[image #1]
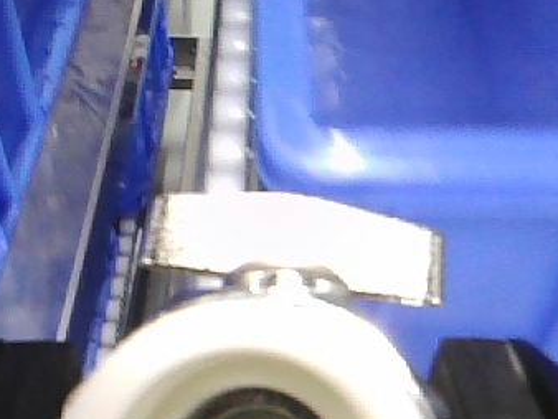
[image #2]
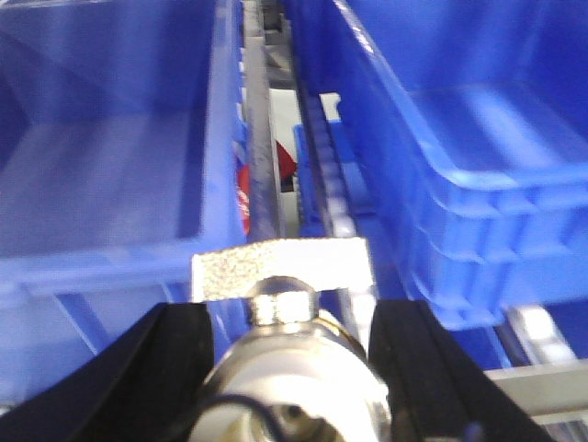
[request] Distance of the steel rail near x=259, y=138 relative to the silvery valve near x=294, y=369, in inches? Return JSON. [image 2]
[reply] {"value_in": 20.4}
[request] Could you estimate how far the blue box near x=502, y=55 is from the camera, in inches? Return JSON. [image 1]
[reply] {"value_in": 21.3}
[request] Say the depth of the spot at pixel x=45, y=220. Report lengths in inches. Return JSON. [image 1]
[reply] {"value_in": 15.7}
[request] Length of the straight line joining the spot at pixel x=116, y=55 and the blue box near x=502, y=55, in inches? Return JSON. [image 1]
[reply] {"value_in": 9.9}
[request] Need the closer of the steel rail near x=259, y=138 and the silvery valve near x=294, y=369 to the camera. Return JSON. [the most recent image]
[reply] {"value": "silvery valve"}
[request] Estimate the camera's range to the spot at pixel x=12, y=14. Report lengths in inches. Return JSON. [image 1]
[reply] {"value_in": 16.3}
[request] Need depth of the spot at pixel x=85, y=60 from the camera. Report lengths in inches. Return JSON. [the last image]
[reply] {"value_in": 24.6}
